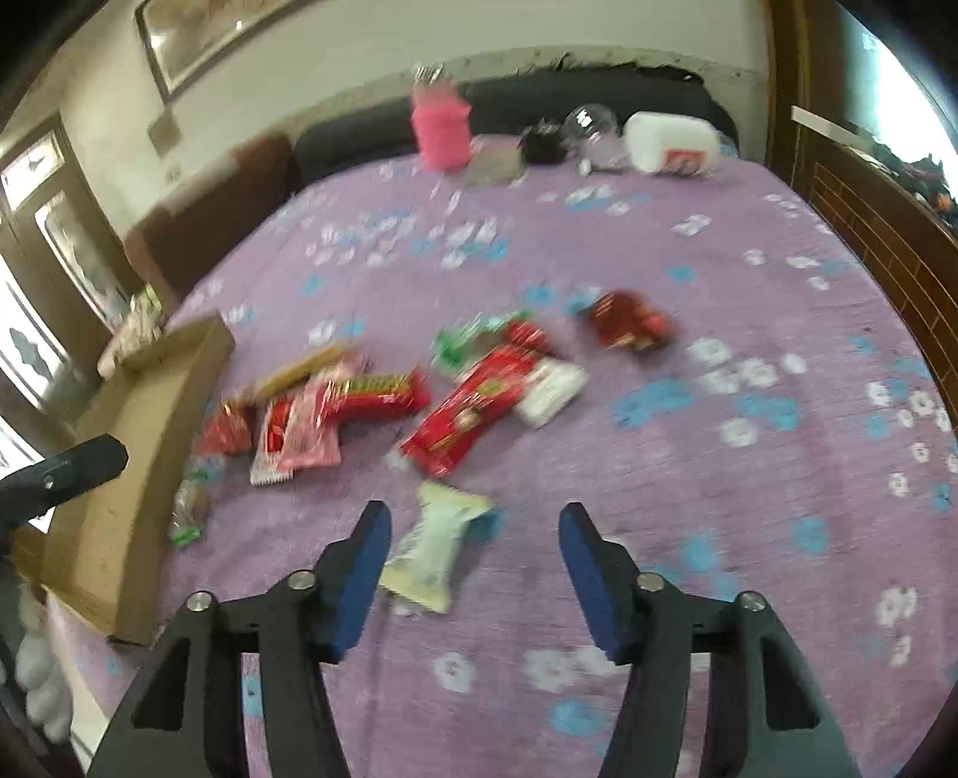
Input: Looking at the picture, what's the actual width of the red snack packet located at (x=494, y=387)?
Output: 26 millimetres
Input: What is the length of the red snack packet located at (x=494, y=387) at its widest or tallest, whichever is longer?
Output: 89 millimetres
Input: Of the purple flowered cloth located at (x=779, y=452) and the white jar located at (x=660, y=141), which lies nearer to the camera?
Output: The purple flowered cloth
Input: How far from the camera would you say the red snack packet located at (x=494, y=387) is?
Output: 192 millimetres
